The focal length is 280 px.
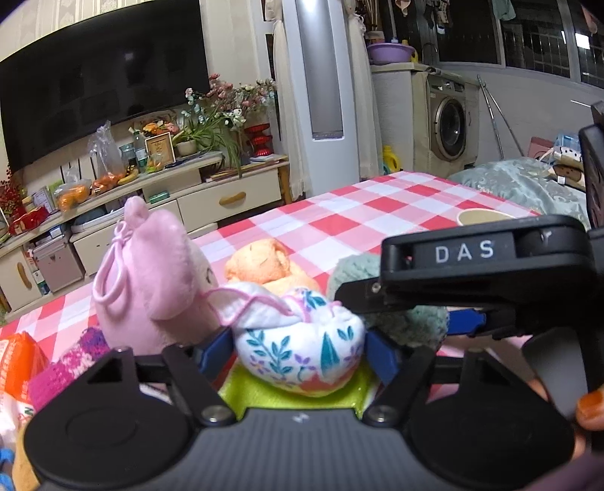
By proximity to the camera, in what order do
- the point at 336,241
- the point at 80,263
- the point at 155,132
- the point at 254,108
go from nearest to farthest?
the point at 336,241, the point at 80,263, the point at 155,132, the point at 254,108

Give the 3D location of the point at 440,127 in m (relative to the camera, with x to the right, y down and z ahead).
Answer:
(0.882, -0.865, 1.464)

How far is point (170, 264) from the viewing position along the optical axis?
0.390 feet

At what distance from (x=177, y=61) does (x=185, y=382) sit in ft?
5.02

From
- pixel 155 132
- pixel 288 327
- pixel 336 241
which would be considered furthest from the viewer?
pixel 155 132

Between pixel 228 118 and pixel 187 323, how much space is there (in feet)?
4.35

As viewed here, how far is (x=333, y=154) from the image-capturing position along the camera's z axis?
131.1 cm

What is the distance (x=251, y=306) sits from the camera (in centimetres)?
12.0

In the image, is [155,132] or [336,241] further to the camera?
[155,132]

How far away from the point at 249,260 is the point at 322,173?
4.140ft

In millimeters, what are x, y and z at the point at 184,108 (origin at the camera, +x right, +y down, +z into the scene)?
(-589, -793, 1186)

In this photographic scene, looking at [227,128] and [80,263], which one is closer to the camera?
[80,263]

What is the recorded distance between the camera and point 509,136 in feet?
5.67

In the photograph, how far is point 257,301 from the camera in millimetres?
120

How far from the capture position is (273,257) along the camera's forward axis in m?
0.20

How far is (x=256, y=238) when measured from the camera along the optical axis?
0.36m

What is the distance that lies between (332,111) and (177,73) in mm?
806

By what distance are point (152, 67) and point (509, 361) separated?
1582 mm

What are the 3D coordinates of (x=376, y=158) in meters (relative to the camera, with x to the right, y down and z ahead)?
(0.405, -0.566, 1.395)

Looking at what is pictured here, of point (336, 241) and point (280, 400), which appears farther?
point (336, 241)

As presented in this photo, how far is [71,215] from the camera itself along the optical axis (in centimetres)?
87.3

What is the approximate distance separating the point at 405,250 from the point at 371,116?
144.1 centimetres

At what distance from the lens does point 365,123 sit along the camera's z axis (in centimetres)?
127.8
